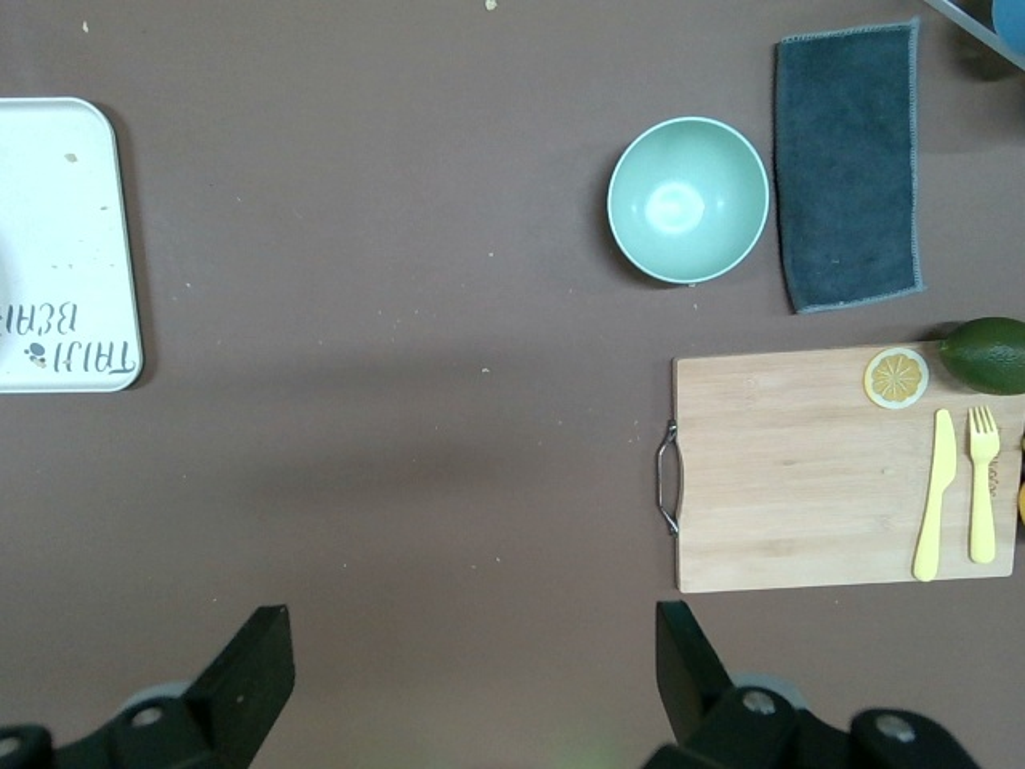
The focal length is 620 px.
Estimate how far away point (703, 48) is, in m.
0.539
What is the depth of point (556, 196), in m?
0.562
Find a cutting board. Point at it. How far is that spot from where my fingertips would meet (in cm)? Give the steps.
Where the fingertips would meet: at (475, 612), depth ≈ 16.4 cm
Cutting board: at (806, 479), depth ≈ 59.7 cm
Forward = object depth - fingertip depth = 59.7 - 16.4 = 43.3 cm
Right of the fingertips ≈ 29.2 cm
Down from the fingertips ≈ 3.0 cm
Total distance = √(forward² + right² + down²) = √(43.3² + 29.2² + 3.0²) = 52.3 cm
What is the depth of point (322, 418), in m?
0.603
